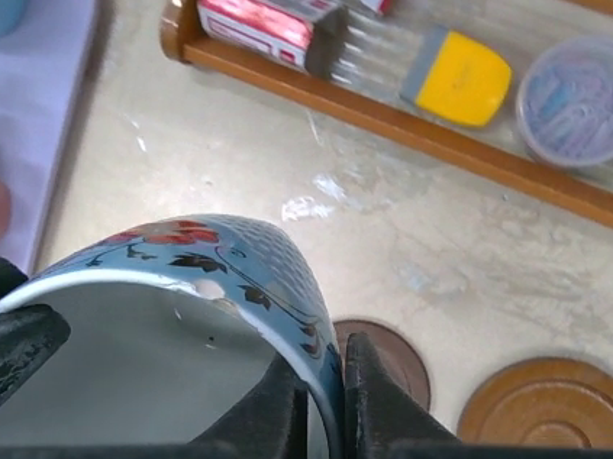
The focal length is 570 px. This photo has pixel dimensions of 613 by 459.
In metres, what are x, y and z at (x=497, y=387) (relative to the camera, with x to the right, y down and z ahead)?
(0.109, 0.090, 0.314)

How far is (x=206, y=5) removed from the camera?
1.086 feet

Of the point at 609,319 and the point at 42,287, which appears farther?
the point at 609,319

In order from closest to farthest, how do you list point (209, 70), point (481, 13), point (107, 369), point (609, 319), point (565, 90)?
point (107, 369), point (565, 90), point (609, 319), point (481, 13), point (209, 70)

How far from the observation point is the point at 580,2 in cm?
17.7

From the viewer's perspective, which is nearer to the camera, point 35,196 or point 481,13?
point 481,13

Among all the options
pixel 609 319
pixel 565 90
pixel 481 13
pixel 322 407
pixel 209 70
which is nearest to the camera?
pixel 322 407

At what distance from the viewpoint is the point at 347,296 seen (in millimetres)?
346

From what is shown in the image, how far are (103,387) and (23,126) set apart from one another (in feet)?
1.001

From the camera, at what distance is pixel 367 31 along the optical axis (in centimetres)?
34.8

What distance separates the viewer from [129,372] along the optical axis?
16.1 cm

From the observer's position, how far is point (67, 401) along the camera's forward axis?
0.141 meters

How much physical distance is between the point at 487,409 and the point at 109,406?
233 millimetres

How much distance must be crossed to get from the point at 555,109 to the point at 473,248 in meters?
0.089

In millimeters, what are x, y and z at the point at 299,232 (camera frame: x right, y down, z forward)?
(-4, 2, 355)

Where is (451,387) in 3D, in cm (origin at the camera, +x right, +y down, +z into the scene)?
(8.6, 9.4, 32.8)

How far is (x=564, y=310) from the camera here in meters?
0.316

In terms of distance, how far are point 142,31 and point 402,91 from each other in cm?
17.9

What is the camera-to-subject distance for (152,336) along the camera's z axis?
174 mm

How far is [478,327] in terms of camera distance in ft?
1.072

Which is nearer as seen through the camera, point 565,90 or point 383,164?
point 565,90

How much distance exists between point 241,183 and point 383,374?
269mm

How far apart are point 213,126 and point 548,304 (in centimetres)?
23.1
